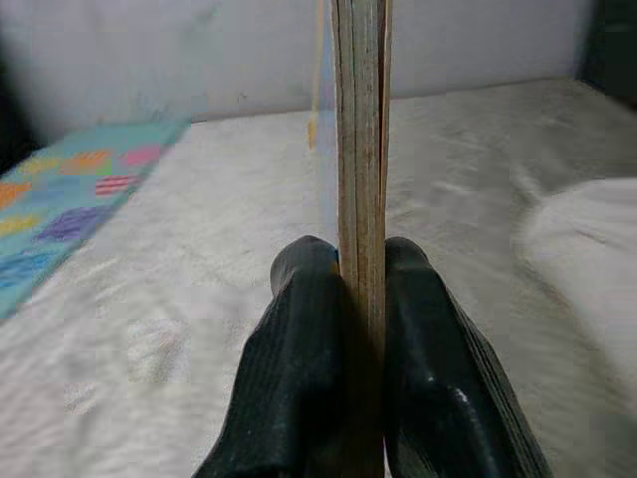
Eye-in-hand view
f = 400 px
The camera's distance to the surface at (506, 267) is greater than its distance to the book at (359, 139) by 567 mm.
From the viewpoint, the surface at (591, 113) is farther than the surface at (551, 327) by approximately 476 mm.
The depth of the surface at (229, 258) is 764 mm.
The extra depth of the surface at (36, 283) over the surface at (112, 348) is 167 mm.
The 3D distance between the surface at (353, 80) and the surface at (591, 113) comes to 1200 mm.
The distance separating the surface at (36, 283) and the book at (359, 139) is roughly 928 mm.
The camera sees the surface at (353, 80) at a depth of 75 mm.
